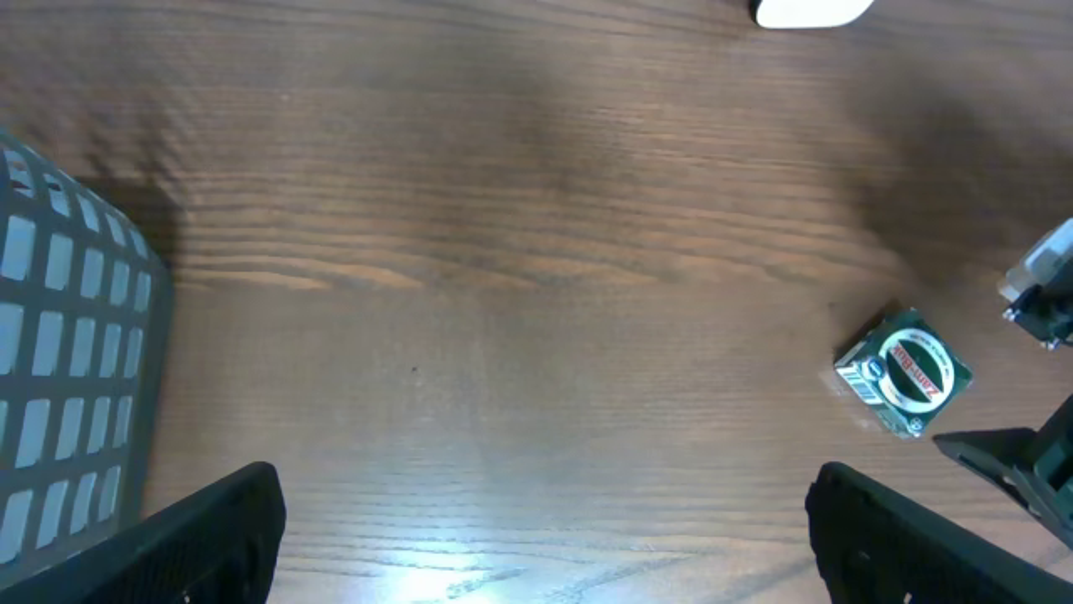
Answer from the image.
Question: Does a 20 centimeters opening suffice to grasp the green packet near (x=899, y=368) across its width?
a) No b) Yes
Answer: b)

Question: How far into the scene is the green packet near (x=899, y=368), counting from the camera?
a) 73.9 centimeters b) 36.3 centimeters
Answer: b)

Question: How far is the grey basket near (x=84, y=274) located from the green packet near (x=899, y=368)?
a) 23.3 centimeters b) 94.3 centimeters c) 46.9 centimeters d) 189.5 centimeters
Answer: c)

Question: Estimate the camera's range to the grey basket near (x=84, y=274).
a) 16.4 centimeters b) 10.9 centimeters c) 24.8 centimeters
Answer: c)

